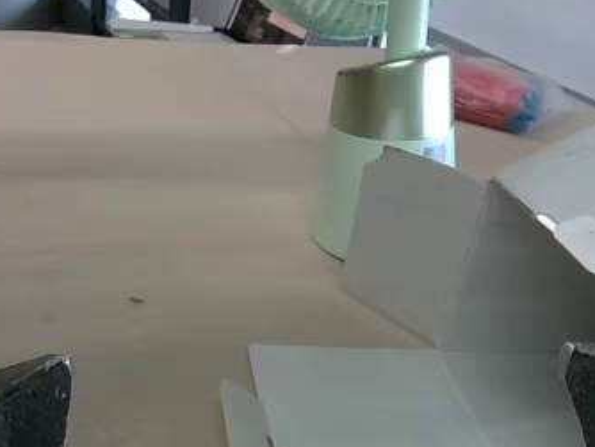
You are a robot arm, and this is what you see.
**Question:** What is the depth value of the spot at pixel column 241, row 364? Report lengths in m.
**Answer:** 0.286 m, roughly.

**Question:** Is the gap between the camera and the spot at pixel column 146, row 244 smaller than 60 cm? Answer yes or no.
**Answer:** Yes.

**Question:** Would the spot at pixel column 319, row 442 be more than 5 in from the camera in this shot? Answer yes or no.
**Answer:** Yes.

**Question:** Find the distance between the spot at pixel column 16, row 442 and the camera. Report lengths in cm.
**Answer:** Around 7.6 cm.

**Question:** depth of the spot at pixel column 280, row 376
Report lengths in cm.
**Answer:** Maybe 28.2 cm.

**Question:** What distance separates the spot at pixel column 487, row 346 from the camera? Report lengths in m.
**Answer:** It's roughly 0.322 m from the lens.

